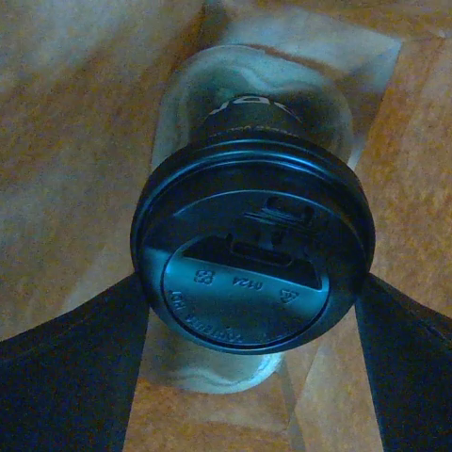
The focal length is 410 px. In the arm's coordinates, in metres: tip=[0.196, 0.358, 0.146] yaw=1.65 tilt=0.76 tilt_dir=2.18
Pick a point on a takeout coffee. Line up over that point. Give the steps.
Takeout coffee: at (251, 255)
Going straight down, the gripper lands at: (252, 280)
Offset right in the image: about -0.011 m
Offset up in the image: about 0.023 m
Image right, in the arm's axes = (cos(yaw), sin(yaw)) = (cos(1.65), sin(1.65)) = (-0.079, 0.997)
Image up, in the arm's axes = (-sin(yaw), cos(yaw)) = (-0.997, -0.079)
Move = offset right * image right + offset up * image up = -0.011 * (-0.079, 0.997) + 0.023 * (-0.997, -0.079) = (-0.022, -0.013) m
Target = tip + move = (0.196, 0.358) + (-0.022, -0.013) = (0.174, 0.345) m
Distance to move = sqrt((-0.022)^2 + (-0.013)^2) = 0.026 m
Lined up already (within 0.02 m)? 0.026 >= 0.02, so no
